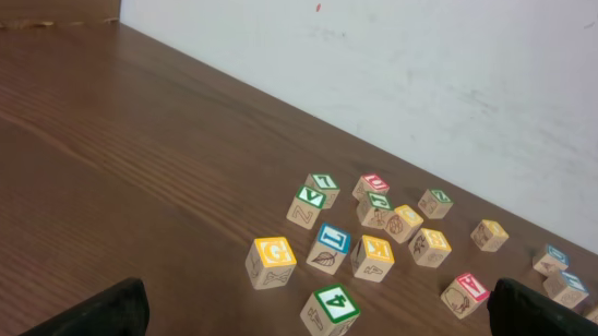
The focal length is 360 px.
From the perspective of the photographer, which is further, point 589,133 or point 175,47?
point 175,47

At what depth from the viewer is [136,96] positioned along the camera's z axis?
479mm

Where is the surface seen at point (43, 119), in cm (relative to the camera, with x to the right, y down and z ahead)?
(-26.5, -5.0, 37.7)

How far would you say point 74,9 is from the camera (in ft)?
1.93

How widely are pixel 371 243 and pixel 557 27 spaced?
41.5 cm

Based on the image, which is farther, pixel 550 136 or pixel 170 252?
pixel 550 136

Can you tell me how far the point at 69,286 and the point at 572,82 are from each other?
0.64 metres

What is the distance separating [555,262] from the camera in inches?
17.70

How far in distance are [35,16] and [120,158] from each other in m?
0.34

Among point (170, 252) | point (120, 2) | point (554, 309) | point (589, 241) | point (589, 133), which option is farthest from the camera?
point (120, 2)

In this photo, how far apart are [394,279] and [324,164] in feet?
0.65

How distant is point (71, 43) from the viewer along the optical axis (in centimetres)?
54.0

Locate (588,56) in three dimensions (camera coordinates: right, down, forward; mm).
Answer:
(406, -157, 475)

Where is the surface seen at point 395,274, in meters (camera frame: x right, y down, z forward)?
(0.101, 0.112, 0.366)

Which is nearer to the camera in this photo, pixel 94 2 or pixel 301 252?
pixel 301 252

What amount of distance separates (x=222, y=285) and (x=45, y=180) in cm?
17.9

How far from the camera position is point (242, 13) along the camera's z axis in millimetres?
600

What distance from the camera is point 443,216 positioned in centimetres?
49.1

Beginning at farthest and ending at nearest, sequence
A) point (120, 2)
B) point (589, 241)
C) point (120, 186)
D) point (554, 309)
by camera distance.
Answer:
point (120, 2), point (589, 241), point (120, 186), point (554, 309)

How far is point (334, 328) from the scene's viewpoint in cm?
25.8

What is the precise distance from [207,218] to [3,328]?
16.1 cm

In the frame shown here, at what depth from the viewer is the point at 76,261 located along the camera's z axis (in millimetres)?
262

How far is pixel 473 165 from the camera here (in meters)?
0.59
